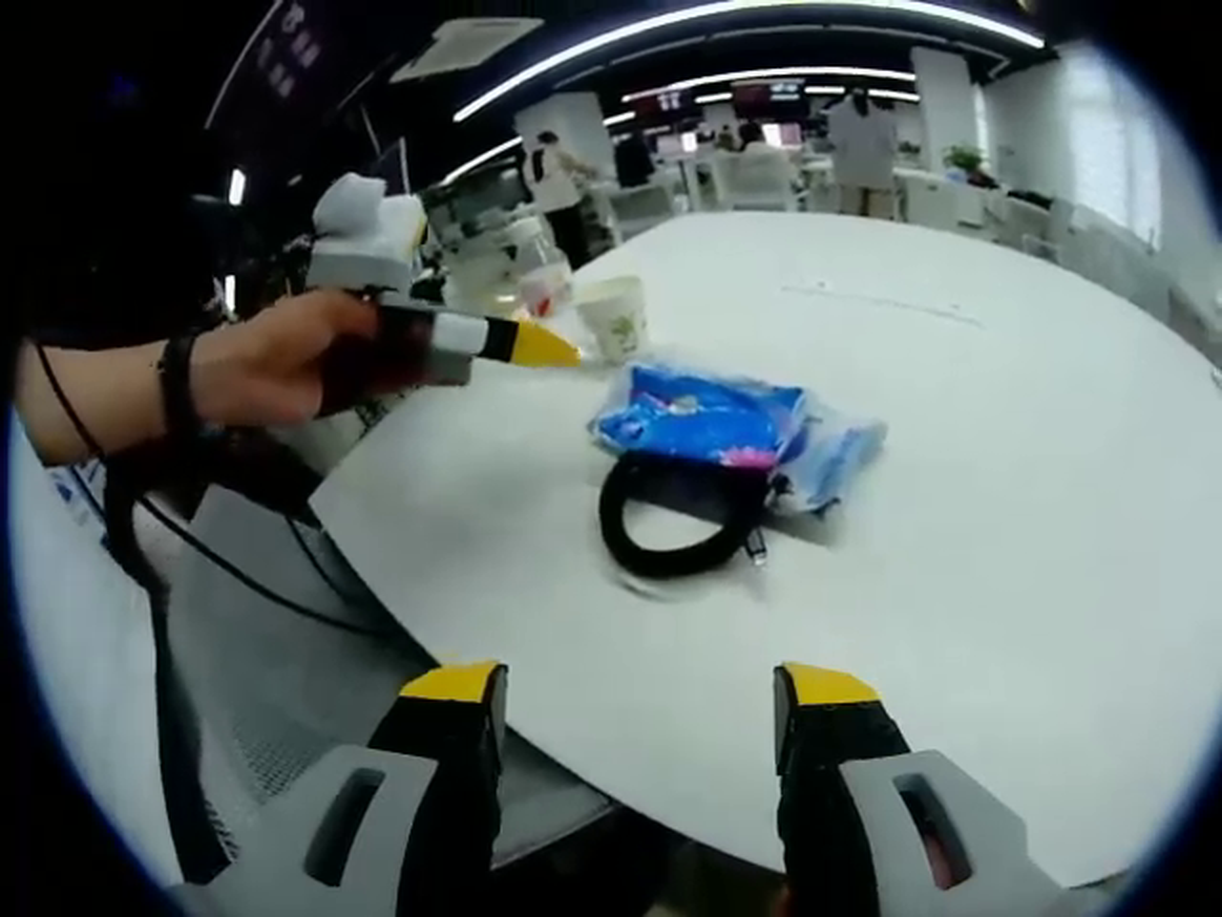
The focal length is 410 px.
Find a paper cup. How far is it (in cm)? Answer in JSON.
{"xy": [613, 304], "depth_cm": 37.6}
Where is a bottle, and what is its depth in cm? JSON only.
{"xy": [541, 266], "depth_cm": 38.5}
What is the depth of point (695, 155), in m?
2.600
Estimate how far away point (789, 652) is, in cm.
18.8
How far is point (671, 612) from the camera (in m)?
0.224
